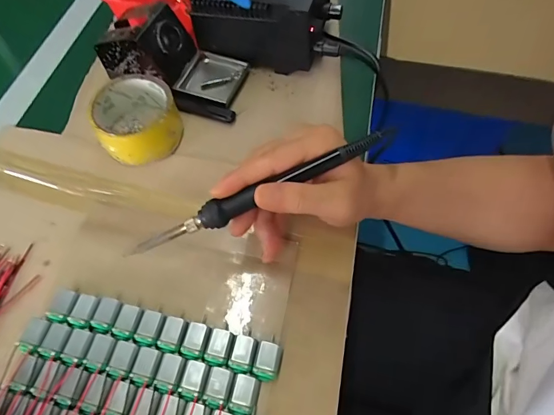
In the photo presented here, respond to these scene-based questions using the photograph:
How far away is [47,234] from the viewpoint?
363mm

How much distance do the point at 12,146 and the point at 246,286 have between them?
0.303 m

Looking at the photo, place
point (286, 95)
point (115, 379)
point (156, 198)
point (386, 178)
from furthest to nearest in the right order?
point (286, 95) → point (156, 198) → point (386, 178) → point (115, 379)

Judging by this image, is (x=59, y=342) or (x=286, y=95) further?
(x=286, y=95)

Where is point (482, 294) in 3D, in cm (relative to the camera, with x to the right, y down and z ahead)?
(23.2, 9.8, 45.9)

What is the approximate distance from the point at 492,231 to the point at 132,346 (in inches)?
13.58

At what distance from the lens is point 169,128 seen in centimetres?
39.3

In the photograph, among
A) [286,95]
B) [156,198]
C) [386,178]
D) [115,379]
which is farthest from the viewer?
[286,95]

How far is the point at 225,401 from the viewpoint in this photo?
0.289 meters

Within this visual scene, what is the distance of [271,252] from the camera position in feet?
1.037

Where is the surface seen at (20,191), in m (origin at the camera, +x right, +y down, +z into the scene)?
(-0.263, -0.016, 0.385)

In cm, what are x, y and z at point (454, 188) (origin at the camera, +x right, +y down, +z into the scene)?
(16.9, -1.8, 38.0)

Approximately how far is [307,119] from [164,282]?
24.4 centimetres

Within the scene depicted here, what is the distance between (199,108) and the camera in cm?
43.2

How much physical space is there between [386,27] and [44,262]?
898 mm

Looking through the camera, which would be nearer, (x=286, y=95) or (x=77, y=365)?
(x=77, y=365)

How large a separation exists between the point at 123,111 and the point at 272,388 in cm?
32.7

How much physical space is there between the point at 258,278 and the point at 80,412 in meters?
0.167

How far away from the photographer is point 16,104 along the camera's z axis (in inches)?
29.36

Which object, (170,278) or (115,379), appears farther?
(170,278)

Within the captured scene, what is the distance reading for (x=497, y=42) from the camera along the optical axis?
39.30 inches

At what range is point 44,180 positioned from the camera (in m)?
0.393

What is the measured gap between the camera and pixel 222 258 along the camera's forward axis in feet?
1.174
